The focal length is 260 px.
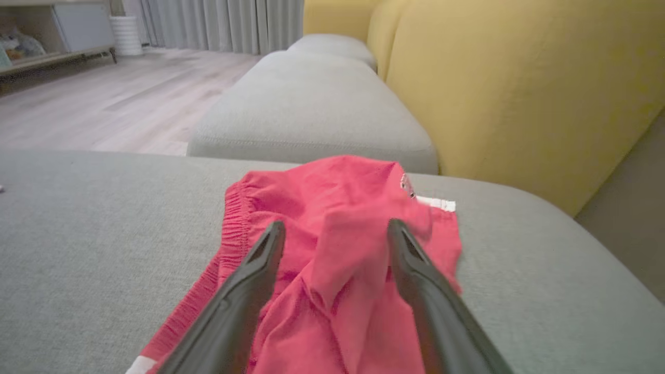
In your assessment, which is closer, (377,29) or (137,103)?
(137,103)

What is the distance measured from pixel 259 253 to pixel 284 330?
0.277 ft

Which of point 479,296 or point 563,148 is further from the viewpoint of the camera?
point 563,148

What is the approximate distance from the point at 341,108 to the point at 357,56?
1.116 m

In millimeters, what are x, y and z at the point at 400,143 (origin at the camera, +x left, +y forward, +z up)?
(-149, 562, 143)

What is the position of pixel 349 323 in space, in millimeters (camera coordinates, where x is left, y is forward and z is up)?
(-9, 145, -66)

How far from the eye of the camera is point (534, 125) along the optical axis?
0.436 m

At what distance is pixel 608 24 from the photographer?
1.121ft

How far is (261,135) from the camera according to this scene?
52.3cm

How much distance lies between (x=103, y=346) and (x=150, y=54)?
3.572m

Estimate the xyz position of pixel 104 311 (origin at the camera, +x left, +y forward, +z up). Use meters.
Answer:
(0.154, 0.167, -0.070)

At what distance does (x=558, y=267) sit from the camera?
25.5cm

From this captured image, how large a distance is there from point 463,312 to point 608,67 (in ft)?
1.815

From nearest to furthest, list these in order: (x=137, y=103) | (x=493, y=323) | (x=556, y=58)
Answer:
1. (x=493, y=323)
2. (x=556, y=58)
3. (x=137, y=103)

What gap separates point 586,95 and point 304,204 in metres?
0.497

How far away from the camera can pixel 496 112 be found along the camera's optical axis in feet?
1.486

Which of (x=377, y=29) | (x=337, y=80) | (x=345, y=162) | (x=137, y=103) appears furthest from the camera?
(x=377, y=29)

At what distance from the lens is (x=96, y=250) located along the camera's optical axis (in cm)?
20.4

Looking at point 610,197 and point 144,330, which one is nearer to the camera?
point 144,330

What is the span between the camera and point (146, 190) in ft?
0.910

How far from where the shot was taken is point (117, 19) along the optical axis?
2.253 m

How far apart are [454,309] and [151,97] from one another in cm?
209.2

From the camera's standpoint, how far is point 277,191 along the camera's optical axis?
22.0 cm
